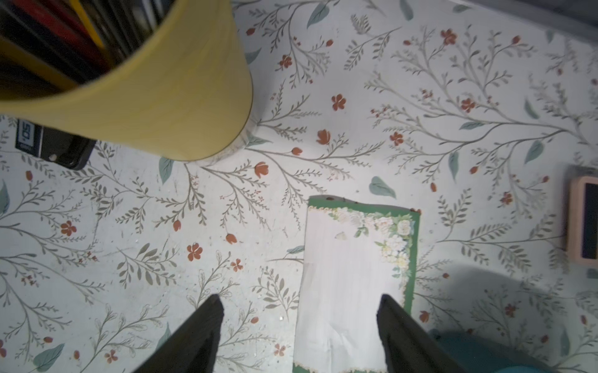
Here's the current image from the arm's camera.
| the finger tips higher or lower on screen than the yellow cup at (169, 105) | Lower. |
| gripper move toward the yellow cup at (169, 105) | 5.7 cm left, 7.6 cm up, 3.5 cm forward. |
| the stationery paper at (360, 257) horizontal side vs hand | Right. |
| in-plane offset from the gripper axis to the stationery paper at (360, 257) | 6.4 cm right, 7.4 cm down. |
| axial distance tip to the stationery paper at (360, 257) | 10.2 cm. |
